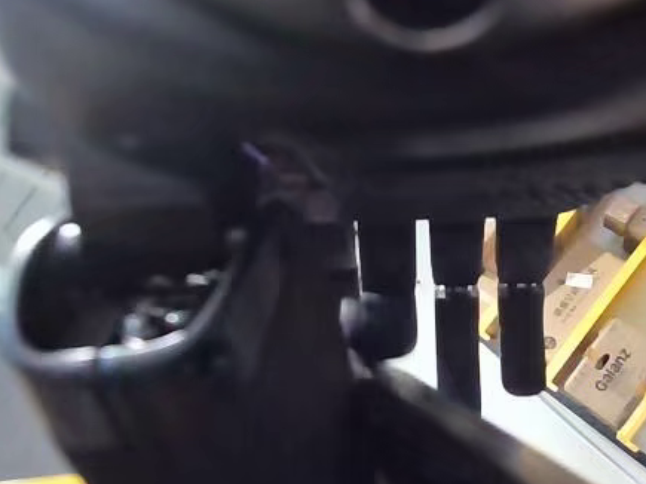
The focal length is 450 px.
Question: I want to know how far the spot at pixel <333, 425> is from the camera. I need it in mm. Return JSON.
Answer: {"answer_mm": 71}

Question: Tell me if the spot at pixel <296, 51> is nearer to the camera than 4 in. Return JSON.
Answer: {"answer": true}

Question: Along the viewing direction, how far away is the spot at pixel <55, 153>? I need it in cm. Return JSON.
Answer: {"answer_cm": 6.2}

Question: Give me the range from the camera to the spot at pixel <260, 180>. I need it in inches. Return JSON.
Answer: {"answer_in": 2.5}

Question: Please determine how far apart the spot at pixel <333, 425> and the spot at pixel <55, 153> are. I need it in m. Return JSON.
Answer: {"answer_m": 0.054}

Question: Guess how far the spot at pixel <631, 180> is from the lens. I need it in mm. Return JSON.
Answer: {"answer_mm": 61}

